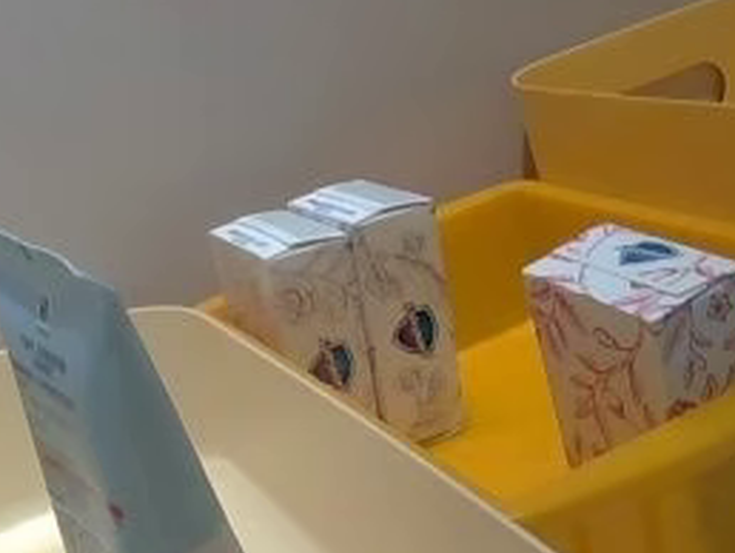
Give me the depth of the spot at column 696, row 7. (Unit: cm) Approx. 59.2 centimetres.
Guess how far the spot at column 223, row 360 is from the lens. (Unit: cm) Approx. 43.6 centimetres.
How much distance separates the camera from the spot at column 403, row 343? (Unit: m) Approx. 0.445 metres.
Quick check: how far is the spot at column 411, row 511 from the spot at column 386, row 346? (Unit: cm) Approx. 13.7 centimetres.
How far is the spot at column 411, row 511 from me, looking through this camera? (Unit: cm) Approx. 31.2 centimetres.
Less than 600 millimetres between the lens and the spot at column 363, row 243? Yes.
